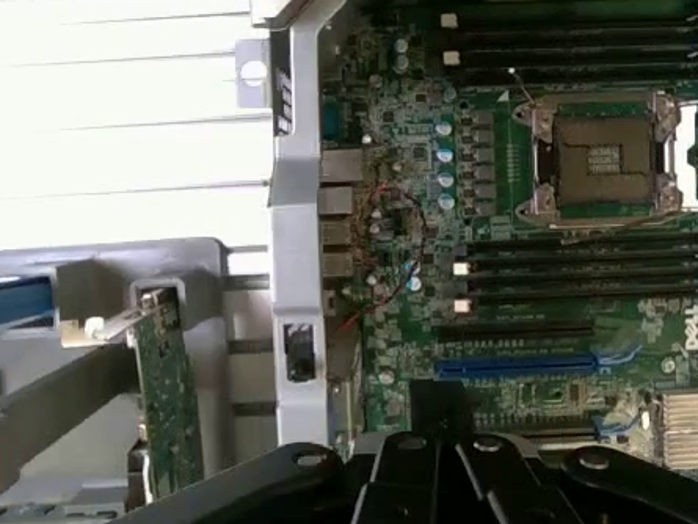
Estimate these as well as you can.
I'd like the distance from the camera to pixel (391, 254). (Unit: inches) 14.0
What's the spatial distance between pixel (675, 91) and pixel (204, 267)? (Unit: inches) 11.7
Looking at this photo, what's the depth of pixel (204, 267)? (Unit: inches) 14.9
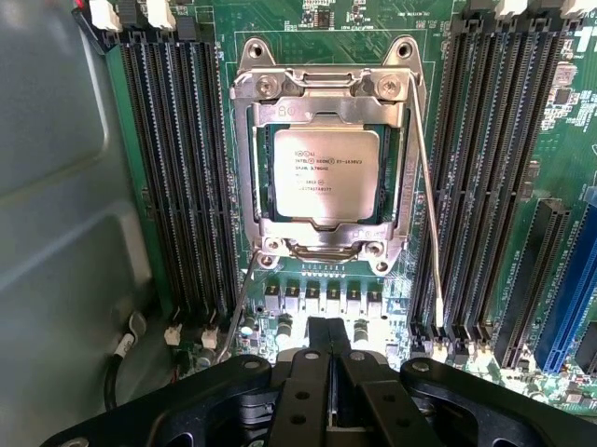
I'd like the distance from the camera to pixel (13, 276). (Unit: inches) 4.5
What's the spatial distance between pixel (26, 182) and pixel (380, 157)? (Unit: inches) 5.0
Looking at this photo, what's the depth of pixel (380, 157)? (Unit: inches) 5.9
